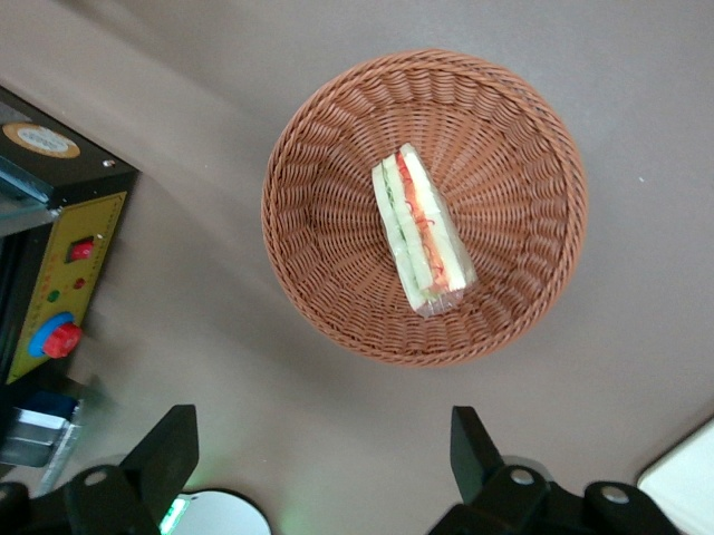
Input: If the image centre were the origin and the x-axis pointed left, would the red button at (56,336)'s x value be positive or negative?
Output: Positive.
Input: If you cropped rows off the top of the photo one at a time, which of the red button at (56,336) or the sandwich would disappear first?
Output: The sandwich.
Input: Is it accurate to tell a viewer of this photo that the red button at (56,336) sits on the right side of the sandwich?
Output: No.
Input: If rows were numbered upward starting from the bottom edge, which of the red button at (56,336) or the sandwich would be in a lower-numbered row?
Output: The red button.
